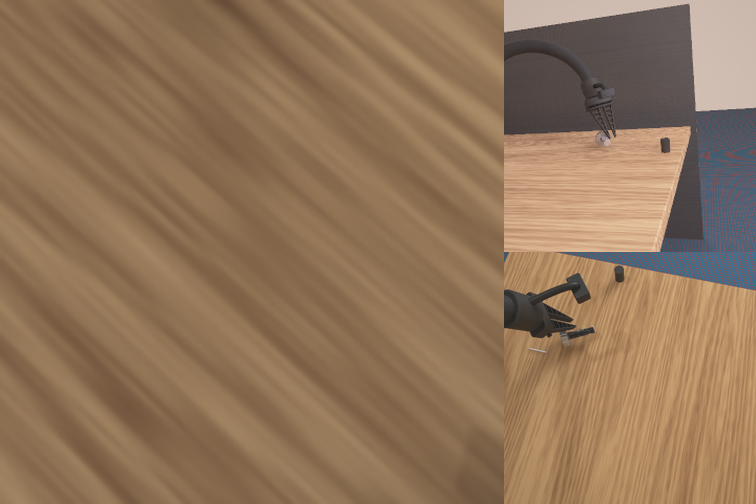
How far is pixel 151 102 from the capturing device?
0.180m

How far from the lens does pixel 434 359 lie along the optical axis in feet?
0.484

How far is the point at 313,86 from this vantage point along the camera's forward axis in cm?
16.5

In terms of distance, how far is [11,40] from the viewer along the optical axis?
196mm

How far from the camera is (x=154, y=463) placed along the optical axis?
0.171 meters

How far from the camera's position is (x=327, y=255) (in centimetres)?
15.9
